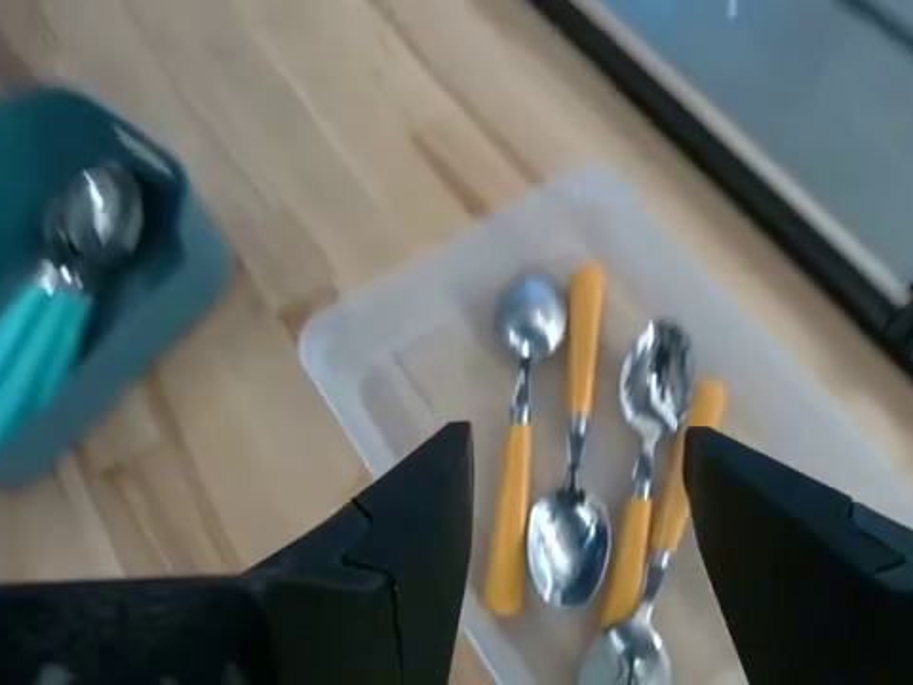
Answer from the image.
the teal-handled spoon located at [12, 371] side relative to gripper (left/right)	left
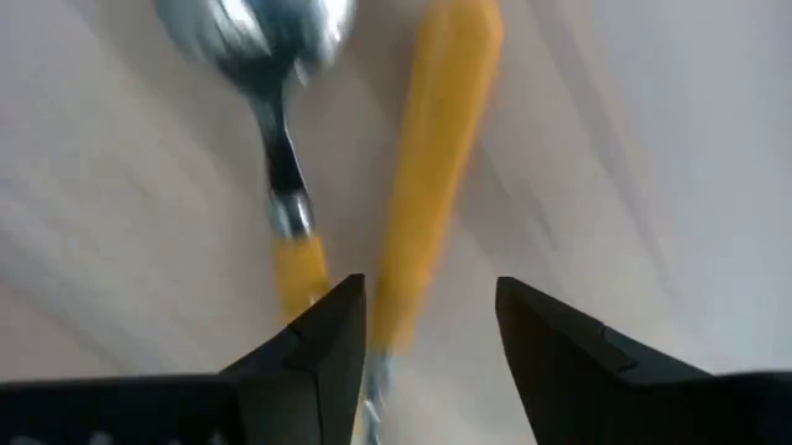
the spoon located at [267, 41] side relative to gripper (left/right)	left
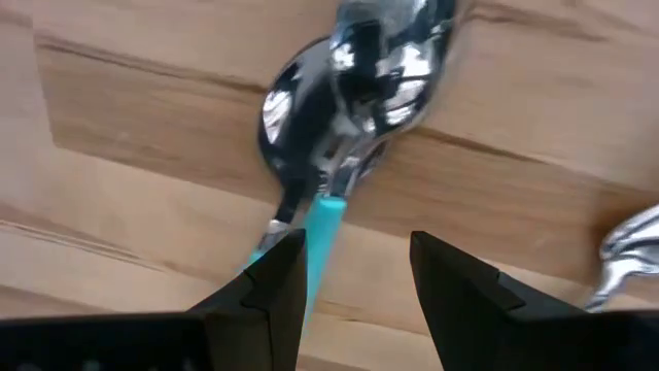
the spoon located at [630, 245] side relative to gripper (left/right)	right
